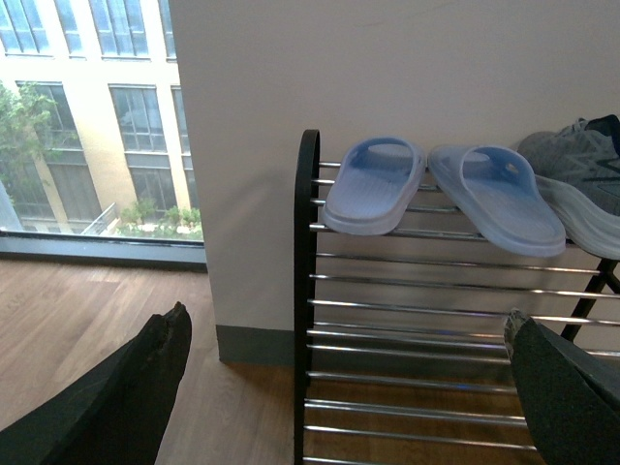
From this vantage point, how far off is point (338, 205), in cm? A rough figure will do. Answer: Approximately 42 cm
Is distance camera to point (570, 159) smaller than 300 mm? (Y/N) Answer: N
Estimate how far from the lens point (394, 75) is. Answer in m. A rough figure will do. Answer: Approximately 0.52 m
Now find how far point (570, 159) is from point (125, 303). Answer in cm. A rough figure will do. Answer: Approximately 107 cm
